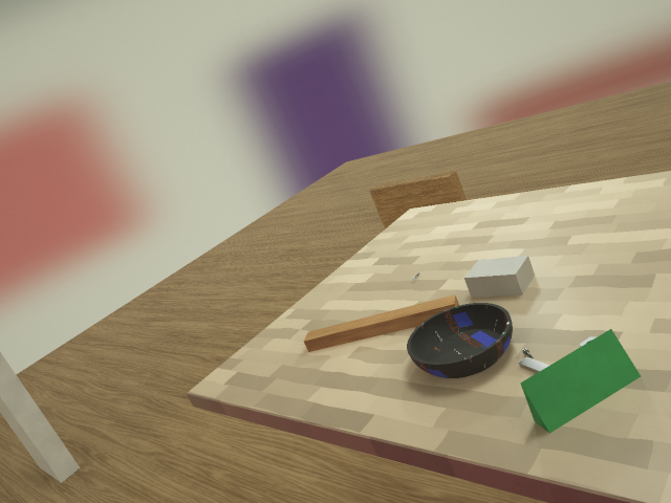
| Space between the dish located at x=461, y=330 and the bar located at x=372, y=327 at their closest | 3.2 cm |
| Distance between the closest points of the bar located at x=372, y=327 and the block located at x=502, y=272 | 2.7 cm |
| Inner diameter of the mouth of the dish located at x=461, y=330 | 12.6 cm |
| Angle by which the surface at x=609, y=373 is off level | 63 degrees |
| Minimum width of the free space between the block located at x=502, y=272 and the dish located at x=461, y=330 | 7.0 cm |
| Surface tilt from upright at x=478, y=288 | 0 degrees |
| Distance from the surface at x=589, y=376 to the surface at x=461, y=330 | 22.6 cm |
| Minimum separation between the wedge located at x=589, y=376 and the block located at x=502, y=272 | 22.3 cm |
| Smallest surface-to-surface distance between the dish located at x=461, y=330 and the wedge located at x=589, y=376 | 9.8 cm |
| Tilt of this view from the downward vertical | 73 degrees |
